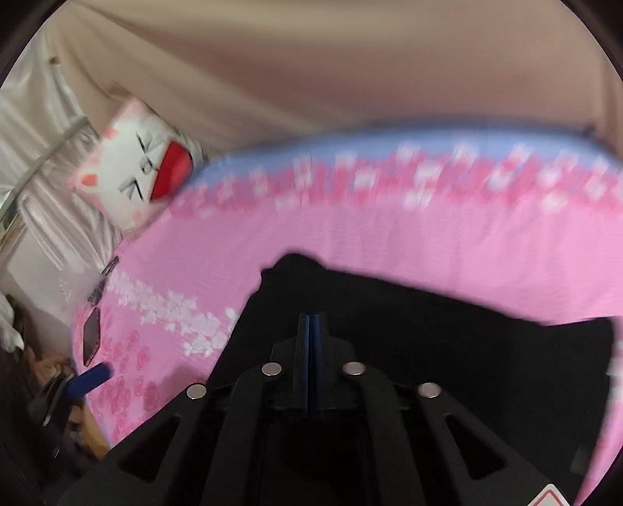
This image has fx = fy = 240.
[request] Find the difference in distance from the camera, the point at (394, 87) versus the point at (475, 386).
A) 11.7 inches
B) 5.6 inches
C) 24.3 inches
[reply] B
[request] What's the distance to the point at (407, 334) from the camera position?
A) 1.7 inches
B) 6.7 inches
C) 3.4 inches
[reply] B
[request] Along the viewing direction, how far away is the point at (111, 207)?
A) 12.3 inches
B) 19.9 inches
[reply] B
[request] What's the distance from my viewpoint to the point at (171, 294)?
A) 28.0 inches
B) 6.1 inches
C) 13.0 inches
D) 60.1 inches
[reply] C
